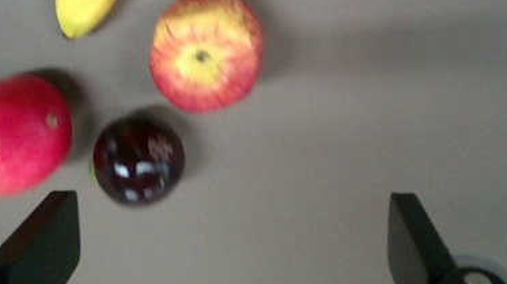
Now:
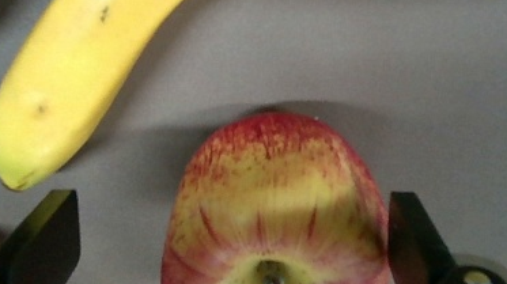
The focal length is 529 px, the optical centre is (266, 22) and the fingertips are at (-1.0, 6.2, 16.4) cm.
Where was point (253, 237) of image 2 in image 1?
[190, 36]
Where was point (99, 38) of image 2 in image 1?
out of view
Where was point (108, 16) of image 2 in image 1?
out of view
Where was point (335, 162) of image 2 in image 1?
[231, 5]
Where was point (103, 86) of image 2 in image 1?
out of view
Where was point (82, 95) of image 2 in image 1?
out of view
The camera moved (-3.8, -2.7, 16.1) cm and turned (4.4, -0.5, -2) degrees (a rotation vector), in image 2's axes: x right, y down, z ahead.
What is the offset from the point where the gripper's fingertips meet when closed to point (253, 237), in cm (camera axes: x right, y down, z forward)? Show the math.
In image 1: (190, 36)
Lens distortion: small
Corrected for the turn = (190, 36) rotated by (-4.4, 0.5, 2) degrees = (193, 74)
Shift in y = 74 - 237 = -163 px
Pixels from centre = 74 - 22 = 52 px
Depth = (focal length · move down - pixels from centre · move ahead) / shift = (529 · (-2.7) - 52 · 16.1) / (-163) = (-1428.3 - 837.2) / (-163) = -2265.5 / (-163) = 13.9 cm
Right of the camera = (x - centre x) · depth / focal length = (253 - 266) · 13.9 / 529 = -0.3 cm
Down from the camera = (y - centre y) · depth / focal length = (237 - 22) · 13.9 / 529 = 5.6 cm
From the fingertips = (right, down, depth) - fingertips = (-0.3, 5.6, 13.9) - (-1.0, 6.2, 16.4) = (0.7, -0.6, -2.5) cm
Would the fingertips close on that exact spot? yes
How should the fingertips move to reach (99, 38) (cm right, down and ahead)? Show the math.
In image 1: out of view, so can't triangulate
Depth ≈ 16.3 cm
Right of the camera = (x - centre x) · depth / focal length = (99 - 266) · 16.3 / 529 = -5.1 cm
Down from the camera = (y - centre y) · depth / focal length = (38 - 22) · 16.3 / 529 = 0.5 cm
From the fingertips = (right, down, depth) - fingertips = (-5.1, 0.5, 16.3) - (-1.0, 6.2, 16.4) = (-4.1, -5.7, -0.1) cm
Would the fingertips close on that exact spot? no
